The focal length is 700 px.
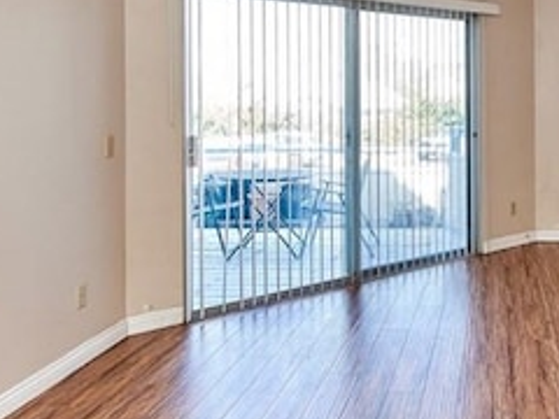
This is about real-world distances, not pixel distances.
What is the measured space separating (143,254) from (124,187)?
392 millimetres

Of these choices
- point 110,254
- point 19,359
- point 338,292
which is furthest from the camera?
point 338,292

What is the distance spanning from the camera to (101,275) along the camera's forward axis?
393cm

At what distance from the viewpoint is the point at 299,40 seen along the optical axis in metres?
4.42

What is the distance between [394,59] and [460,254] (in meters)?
1.71

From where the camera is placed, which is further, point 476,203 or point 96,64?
point 476,203

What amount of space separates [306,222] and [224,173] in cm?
66

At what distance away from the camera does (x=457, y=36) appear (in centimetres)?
526

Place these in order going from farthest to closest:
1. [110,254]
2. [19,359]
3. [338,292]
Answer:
[338,292] → [110,254] → [19,359]

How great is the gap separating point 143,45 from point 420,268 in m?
2.56

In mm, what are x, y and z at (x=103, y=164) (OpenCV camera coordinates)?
(-851, -253, 3868)

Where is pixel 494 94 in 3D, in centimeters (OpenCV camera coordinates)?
(177, -94, 552)

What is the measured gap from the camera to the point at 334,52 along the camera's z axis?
4582 millimetres

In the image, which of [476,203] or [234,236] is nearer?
[234,236]

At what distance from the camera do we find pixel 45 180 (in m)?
3.44

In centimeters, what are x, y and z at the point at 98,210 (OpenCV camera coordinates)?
(-86, -2, 386)

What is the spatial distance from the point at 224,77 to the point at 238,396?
185 centimetres

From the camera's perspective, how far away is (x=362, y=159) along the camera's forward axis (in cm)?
485

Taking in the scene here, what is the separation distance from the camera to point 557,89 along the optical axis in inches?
229

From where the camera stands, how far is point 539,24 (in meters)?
5.79

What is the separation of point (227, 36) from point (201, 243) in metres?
1.22

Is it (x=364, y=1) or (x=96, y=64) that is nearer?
(x=96, y=64)

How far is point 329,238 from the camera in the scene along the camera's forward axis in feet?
15.8
